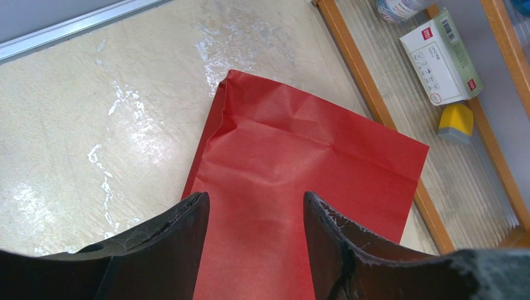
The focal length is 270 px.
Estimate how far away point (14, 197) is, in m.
0.242
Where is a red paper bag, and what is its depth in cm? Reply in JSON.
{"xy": [287, 145], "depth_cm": 24.9}
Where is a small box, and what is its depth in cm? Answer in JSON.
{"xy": [433, 44], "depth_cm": 33.8}
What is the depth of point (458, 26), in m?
0.362
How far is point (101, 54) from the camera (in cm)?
27.1
